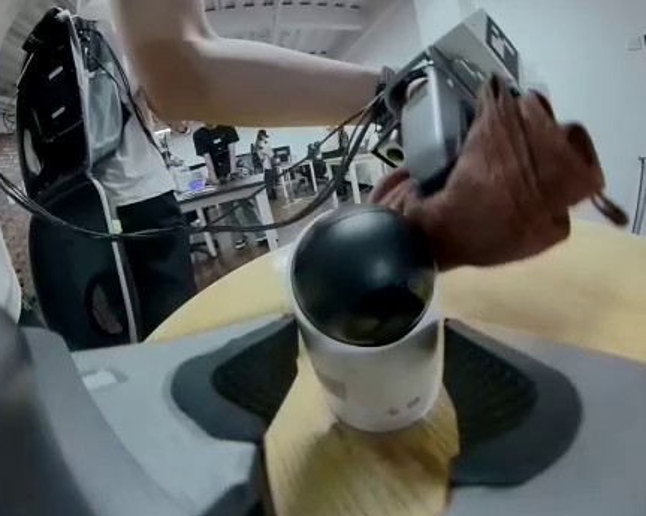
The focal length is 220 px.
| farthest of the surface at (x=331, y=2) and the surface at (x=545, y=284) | the surface at (x=331, y=2) |
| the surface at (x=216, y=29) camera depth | 2.12 metres |
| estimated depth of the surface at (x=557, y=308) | 0.15 metres |
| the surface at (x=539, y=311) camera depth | 0.16 metres |
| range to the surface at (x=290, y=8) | 2.05 metres |
